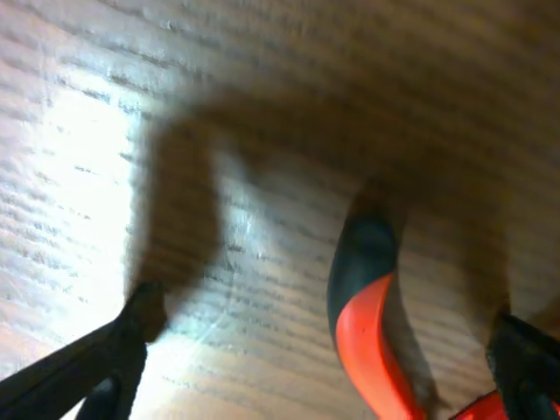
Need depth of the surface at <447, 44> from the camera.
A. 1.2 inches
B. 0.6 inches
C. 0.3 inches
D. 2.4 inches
D
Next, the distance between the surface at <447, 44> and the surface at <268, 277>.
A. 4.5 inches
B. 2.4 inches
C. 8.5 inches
B
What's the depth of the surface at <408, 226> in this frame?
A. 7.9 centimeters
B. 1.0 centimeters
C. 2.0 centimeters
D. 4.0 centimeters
A
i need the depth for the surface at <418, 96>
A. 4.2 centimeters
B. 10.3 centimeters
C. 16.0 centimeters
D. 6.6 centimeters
D
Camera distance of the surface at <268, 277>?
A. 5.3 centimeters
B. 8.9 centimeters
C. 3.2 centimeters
B
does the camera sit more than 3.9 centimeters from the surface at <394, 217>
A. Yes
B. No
A
